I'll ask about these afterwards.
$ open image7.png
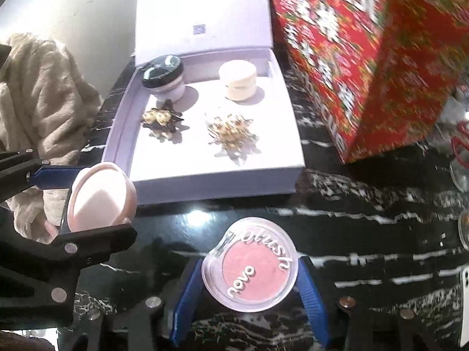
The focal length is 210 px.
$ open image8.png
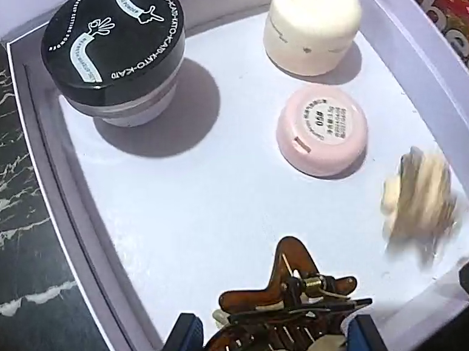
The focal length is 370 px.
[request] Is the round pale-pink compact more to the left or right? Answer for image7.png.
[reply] Left
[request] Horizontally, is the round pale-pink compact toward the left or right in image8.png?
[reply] Right
